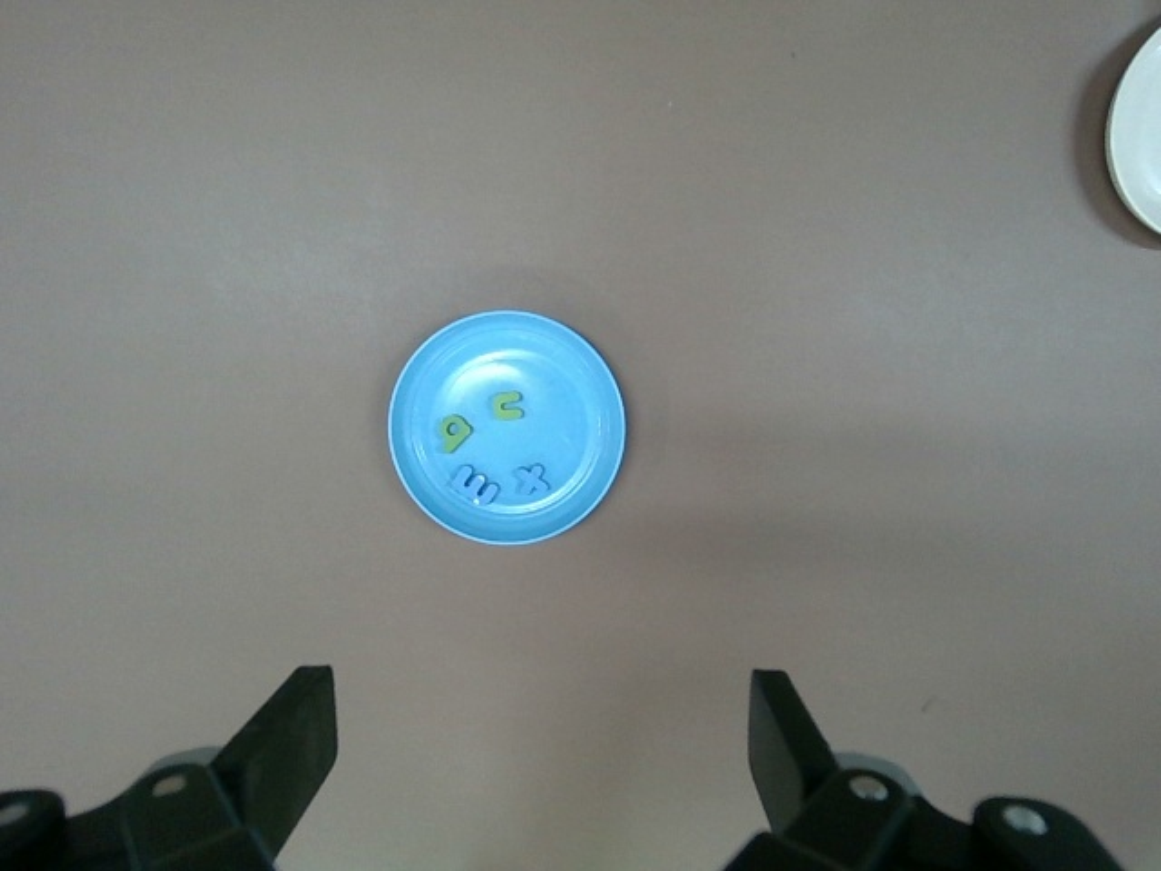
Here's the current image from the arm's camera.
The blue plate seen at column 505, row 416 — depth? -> Seen from the camera, the blue plate seen at column 505, row 416 lies at a depth of 61.1 cm.
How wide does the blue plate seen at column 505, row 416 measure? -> The span of the blue plate seen at column 505, row 416 from edge to edge is 19.9 cm.
